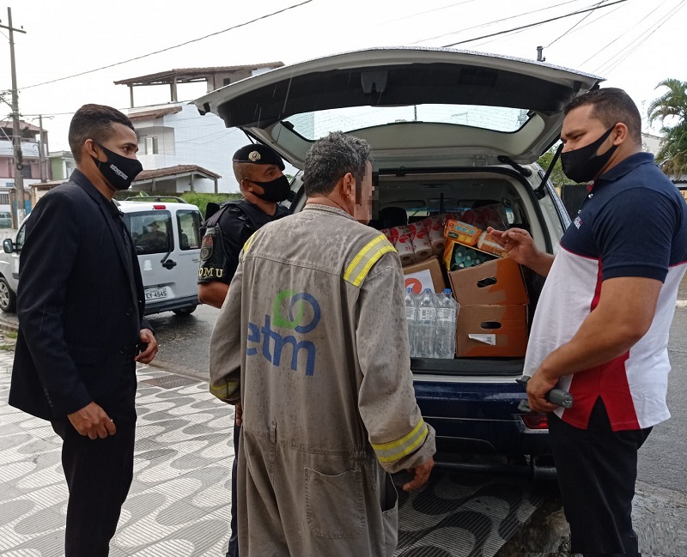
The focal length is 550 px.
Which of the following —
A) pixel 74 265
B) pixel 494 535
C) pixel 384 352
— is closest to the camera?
pixel 384 352

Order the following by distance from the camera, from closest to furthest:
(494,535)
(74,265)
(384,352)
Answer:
(384,352) < (74,265) < (494,535)

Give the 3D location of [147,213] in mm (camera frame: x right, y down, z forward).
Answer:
(-2831, -941, 7879)

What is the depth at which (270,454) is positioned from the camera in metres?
1.72

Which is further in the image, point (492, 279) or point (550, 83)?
point (492, 279)

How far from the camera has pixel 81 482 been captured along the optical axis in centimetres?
198

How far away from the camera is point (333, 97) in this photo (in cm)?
254

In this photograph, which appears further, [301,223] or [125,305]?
[125,305]

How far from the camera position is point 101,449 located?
2.01 meters

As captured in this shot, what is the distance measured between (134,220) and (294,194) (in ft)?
17.0

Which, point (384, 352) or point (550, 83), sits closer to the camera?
point (384, 352)

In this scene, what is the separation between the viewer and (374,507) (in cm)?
167

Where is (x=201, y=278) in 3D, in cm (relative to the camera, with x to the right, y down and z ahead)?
(-66, 0, 255)

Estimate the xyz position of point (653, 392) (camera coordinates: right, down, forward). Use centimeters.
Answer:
(101, 37, 178)

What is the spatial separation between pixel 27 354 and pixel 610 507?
208 centimetres

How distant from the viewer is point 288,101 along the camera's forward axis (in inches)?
102

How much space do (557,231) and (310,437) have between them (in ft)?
6.38

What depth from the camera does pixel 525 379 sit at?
6.85 ft

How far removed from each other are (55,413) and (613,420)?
1884 millimetres

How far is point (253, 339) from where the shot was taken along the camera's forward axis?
1.73m

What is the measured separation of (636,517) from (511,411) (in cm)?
109

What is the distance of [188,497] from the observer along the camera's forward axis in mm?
3084

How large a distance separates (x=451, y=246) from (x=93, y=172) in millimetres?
2045
